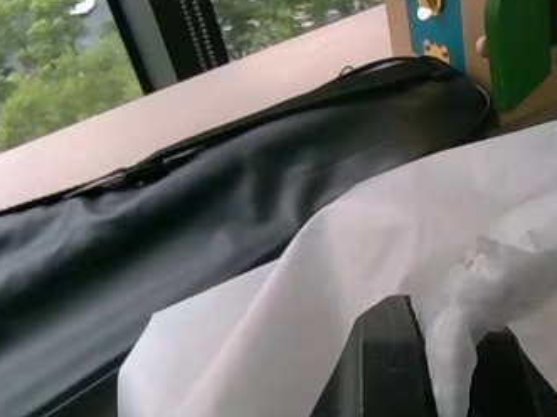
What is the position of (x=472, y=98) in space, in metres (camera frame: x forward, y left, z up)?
(0.374, -0.109, 0.063)

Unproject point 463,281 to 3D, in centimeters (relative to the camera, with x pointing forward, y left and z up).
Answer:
(7.5, -2.1, -0.8)

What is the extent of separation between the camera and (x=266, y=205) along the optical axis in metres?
0.325

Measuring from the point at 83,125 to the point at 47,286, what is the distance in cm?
24.1

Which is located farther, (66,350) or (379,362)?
(66,350)

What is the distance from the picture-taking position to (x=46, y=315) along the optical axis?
0.286 metres

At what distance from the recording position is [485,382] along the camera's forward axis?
6.6cm

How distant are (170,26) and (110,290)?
70.0 centimetres

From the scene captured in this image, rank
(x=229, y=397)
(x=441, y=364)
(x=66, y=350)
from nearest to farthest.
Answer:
(x=441, y=364)
(x=229, y=397)
(x=66, y=350)

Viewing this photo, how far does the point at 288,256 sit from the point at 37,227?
9.23 inches

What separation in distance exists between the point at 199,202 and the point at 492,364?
0.276 metres

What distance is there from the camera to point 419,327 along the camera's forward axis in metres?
0.074

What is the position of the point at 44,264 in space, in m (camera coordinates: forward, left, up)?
(0.309, 0.104, -0.026)

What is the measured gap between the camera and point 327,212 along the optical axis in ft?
0.460

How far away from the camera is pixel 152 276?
300mm

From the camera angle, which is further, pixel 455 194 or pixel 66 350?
pixel 66 350

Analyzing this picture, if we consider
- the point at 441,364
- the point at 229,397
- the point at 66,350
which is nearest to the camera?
the point at 441,364

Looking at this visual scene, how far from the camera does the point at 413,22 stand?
17.65 inches

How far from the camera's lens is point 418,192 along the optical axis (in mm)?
134

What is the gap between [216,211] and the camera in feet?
1.079

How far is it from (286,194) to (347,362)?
259mm

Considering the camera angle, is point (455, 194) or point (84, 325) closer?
point (455, 194)

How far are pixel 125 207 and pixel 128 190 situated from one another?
23 millimetres
